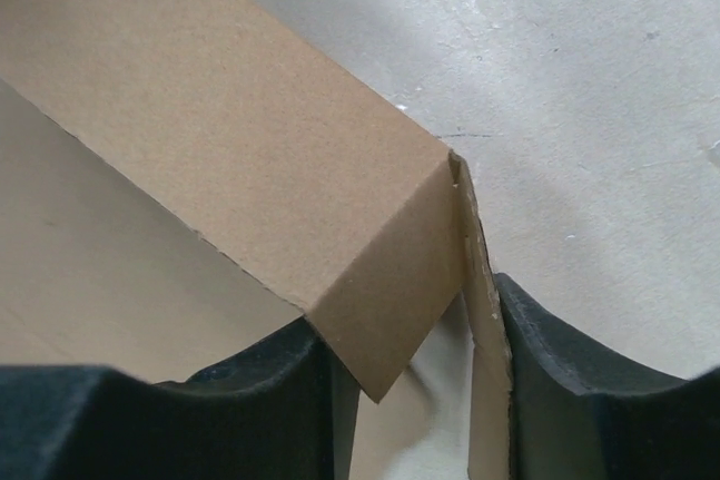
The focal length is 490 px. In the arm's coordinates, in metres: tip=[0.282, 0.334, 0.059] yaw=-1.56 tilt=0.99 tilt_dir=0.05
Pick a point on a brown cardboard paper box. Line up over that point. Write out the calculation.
Brown cardboard paper box: pixel (255, 203)
Where the gripper would land: (427, 282)
Error right in the picture ≈ -0.033 m
Error up in the picture ≈ 0.016 m
Picture right, in the arm's axes = (cos(yaw), sin(yaw)) = (cos(-1.56), sin(-1.56)) = (0.011, -1.000)
Picture up, in the arm's axes = (-sin(yaw), cos(yaw)) = (1.000, 0.011)
Move = error right · picture right + error up · picture up = -0.033 · (0.011, -1.000) + 0.016 · (1.000, 0.011) = (0.016, 0.033) m
Target = tip + move = (0.282, 0.334) + (0.016, 0.033) = (0.298, 0.367) m
Length of the move = √(0.016² + 0.033²) = 0.037 m
Lined up already (within 0.02 m)? 0.037 ≥ 0.02, so no
